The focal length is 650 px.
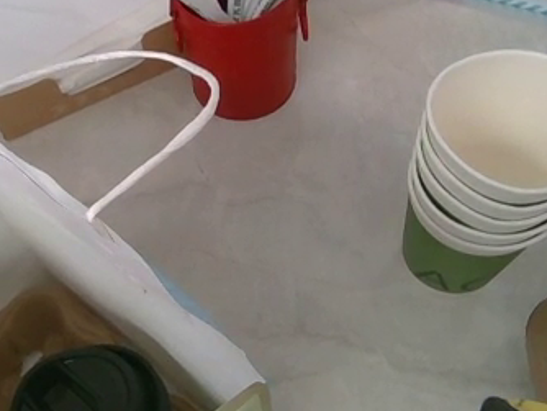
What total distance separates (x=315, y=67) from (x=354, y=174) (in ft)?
0.375

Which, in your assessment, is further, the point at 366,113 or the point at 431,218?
the point at 366,113

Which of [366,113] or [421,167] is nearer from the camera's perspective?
[421,167]

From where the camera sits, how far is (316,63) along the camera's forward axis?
1.925 feet

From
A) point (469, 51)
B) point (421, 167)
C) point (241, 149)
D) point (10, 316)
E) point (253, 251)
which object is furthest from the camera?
point (469, 51)

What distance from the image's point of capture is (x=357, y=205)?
1.692 ft

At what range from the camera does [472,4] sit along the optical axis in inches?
24.52

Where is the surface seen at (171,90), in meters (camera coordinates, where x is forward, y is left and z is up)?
(0.574, 0.092, 0.104)

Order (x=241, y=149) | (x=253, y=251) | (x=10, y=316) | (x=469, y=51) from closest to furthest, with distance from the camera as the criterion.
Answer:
1. (x=10, y=316)
2. (x=253, y=251)
3. (x=241, y=149)
4. (x=469, y=51)

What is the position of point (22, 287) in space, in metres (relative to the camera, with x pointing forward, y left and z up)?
(0.435, 0.177, -0.058)

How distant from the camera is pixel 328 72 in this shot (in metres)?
0.581

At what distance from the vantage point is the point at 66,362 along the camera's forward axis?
0.323 metres

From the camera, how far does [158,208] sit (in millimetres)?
516

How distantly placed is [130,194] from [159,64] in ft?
0.420

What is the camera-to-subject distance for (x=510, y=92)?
36.7 centimetres

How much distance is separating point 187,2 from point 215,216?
165mm

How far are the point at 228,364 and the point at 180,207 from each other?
1.096 ft

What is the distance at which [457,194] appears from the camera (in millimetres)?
352

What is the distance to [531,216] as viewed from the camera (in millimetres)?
351

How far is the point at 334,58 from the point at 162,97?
157 millimetres

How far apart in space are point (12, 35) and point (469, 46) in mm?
398

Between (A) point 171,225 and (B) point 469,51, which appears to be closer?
(A) point 171,225

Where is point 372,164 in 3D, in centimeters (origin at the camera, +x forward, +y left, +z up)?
(53.4, -7.7, 3.3)
